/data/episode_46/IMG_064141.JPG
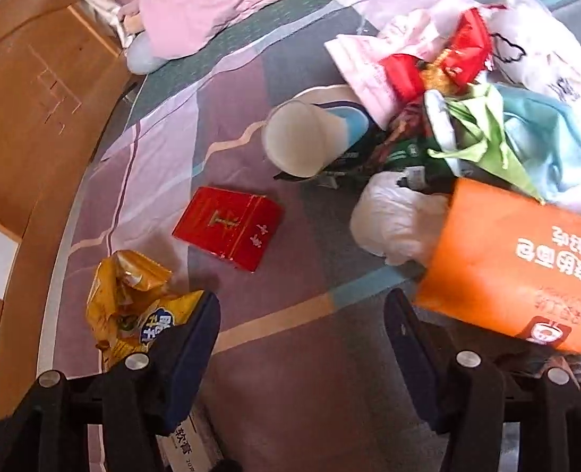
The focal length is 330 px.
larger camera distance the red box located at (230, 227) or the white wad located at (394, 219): the red box
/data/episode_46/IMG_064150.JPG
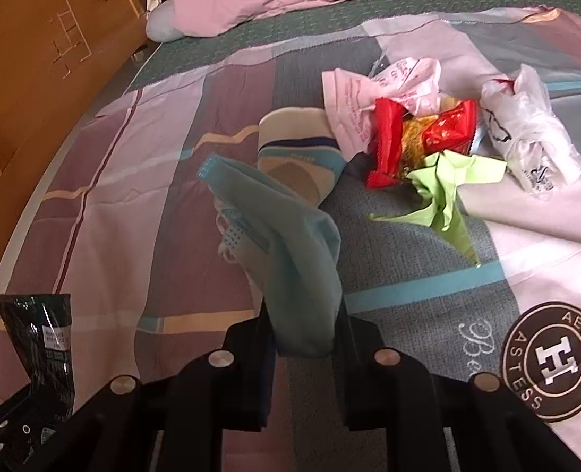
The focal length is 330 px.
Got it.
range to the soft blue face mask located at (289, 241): 111mm
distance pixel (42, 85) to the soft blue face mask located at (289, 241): 598mm
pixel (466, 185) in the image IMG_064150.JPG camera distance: 231mm
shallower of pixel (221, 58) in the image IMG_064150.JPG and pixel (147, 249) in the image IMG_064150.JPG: pixel (147, 249) in the image IMG_064150.JPG
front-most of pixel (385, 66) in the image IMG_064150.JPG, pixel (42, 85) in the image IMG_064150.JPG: pixel (385, 66) in the image IMG_064150.JPG
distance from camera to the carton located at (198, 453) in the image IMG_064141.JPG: 177mm
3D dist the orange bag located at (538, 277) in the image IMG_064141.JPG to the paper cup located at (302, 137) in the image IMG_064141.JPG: 159mm
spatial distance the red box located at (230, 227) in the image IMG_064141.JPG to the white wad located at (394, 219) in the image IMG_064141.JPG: 131mm
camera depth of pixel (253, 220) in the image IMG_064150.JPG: 125mm
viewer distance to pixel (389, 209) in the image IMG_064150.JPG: 241mm
